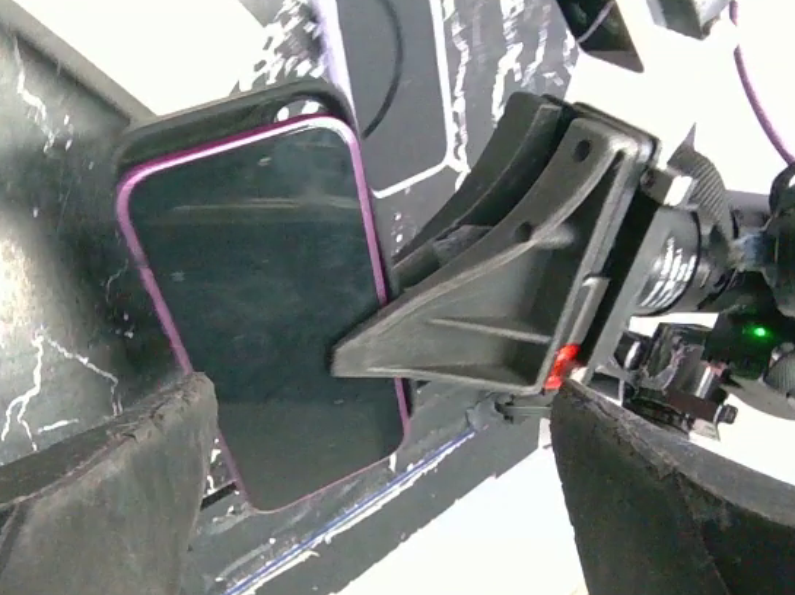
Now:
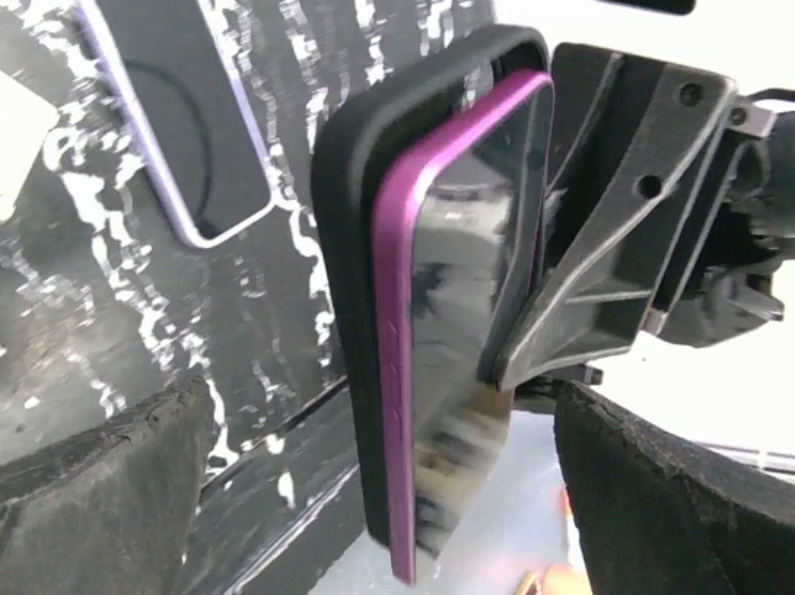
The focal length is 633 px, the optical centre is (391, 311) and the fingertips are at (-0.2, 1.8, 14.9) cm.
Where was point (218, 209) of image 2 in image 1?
[384, 161]
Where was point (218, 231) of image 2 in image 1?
[384, 184]
